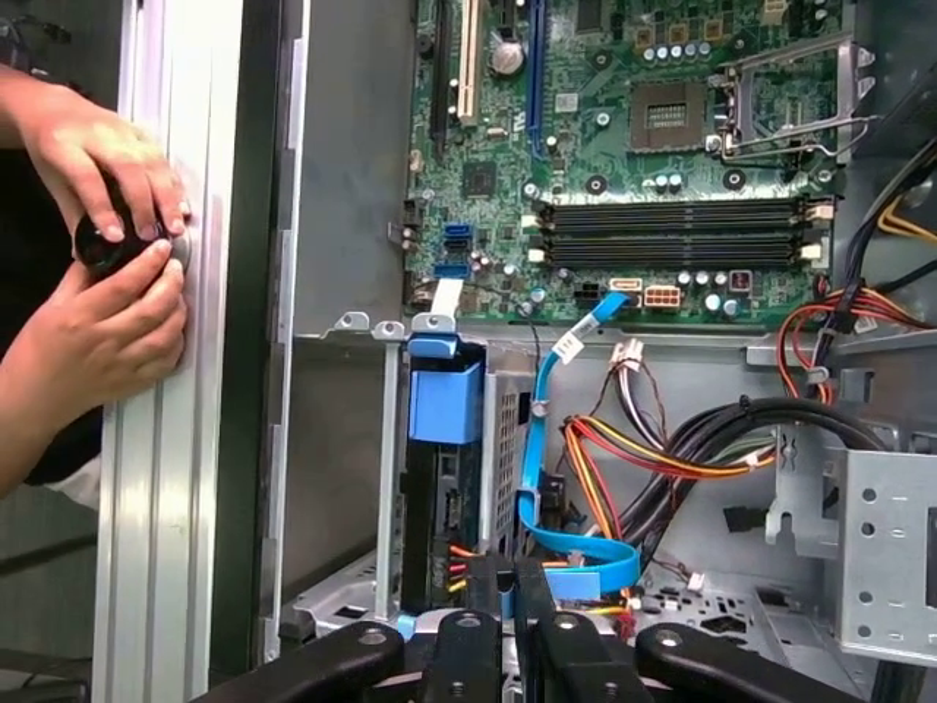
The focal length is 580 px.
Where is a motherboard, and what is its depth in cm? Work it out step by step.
Position in the image: (606, 145)
Edges: (409, 165), (838, 165)
Span in the image = 838 − 409 = 429 px
True span ≈ 24.3 cm
Depth = focal length × true span / span in the image = 580 × 24.3 / 429 = 32.9 cm
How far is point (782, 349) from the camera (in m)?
0.296
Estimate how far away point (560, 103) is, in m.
0.347
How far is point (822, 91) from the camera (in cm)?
30.5
